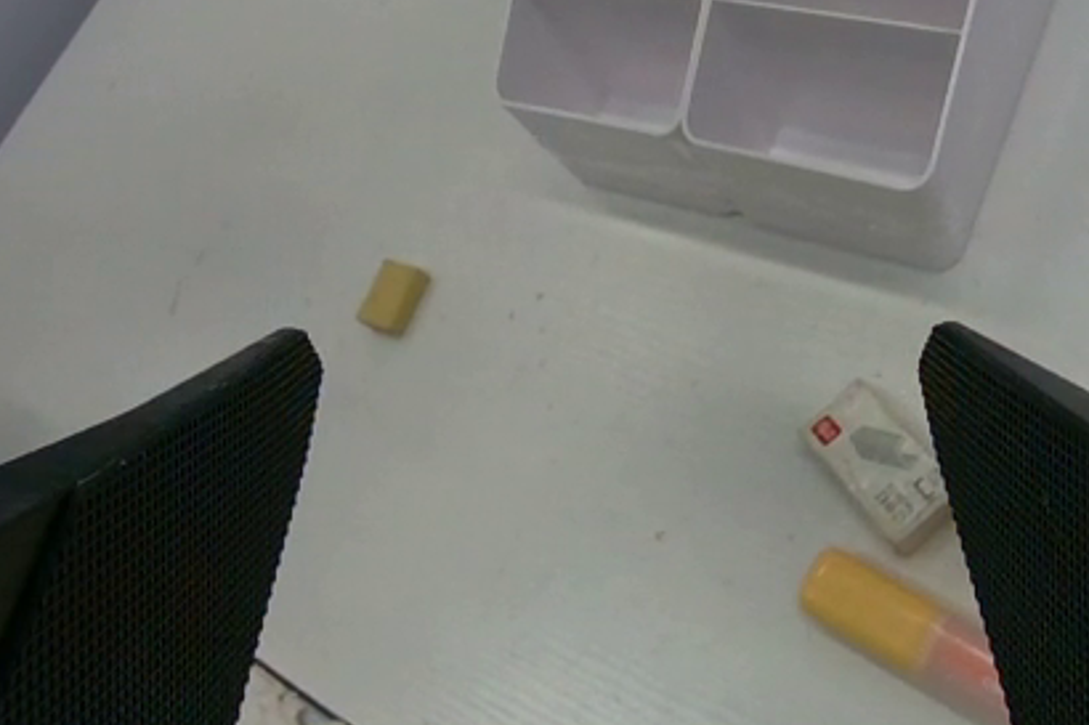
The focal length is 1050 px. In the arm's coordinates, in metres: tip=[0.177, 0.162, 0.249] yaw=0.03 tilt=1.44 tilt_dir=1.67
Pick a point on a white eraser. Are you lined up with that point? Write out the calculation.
White eraser: pixel (885, 468)
Where the gripper would land, going straight down: (936, 603)
Offset right in the image ≈ -0.010 m
Offset up in the image ≈ 0.044 m
Image right, in the arm's axes = (cos(yaw), sin(yaw)) = (cos(0.03), sin(0.03)) = (1.000, 0.030)
Image up, in the arm's axes = (-sin(yaw), cos(yaw)) = (-0.030, 1.000)
Move = offset right · image right + offset up · image up = -0.010 · (1.000, 0.030) + 0.044 · (-0.030, 1.000) = (-0.011, 0.044) m
Target = tip + move = (0.177, 0.162) + (-0.011, 0.044) = (0.166, 0.206) m
Distance to move = √((-0.011)² + 0.044²) = 0.045 m
Lined up (within 0.02 m)? 0.045 ≥ 0.02, so no
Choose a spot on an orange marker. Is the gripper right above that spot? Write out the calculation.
Orange marker: pixel (885, 617)
Where the gripper would land, going straight down: (936, 603)
Offset right in the image ≈ -0.016 m
Offset up in the image ≈ -0.003 m
Image right, in the arm's axes = (cos(yaw), sin(yaw)) = (cos(0.03), sin(0.03)) = (1.000, 0.030)
Image up, in the arm's axes = (-sin(yaw), cos(yaw)) = (-0.030, 1.000)
Move = offset right · image right + offset up · image up = -0.016 · (1.000, 0.030) + (-0.003) · (-0.030, 1.000) = (-0.016, -0.003) m
Target = tip + move = (0.177, 0.162) + (-0.016, -0.003) = (0.161, 0.159) m
Distance to move = √((-0.016)² + (-0.003)²) = 0.016 m
Lined up (within 0.02 m)? 0.016 < 0.02, so yes
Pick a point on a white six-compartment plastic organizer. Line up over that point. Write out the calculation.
White six-compartment plastic organizer: pixel (779, 17)
Where the gripper would land, going straight down: (936, 603)
Offset right in the image ≈ -0.012 m
Offset up in the image ≈ 0.184 m
Image right, in the arm's axes = (cos(yaw), sin(yaw)) = (cos(0.03), sin(0.03)) = (1.000, 0.030)
Image up, in the arm's axes = (-sin(yaw), cos(yaw)) = (-0.030, 1.000)
Move = offset right · image right + offset up · image up = -0.012 · (1.000, 0.030) + 0.184 · (-0.030, 1.000) = (-0.018, 0.184) m
Target = tip + move = (0.177, 0.162) + (-0.018, 0.184) = (0.159, 0.346) m
Distance to move = √((-0.018)² + 0.184²) = 0.185 m
Lined up to begin with (within 0.02 m)? 0.185 ≥ 0.02, so no
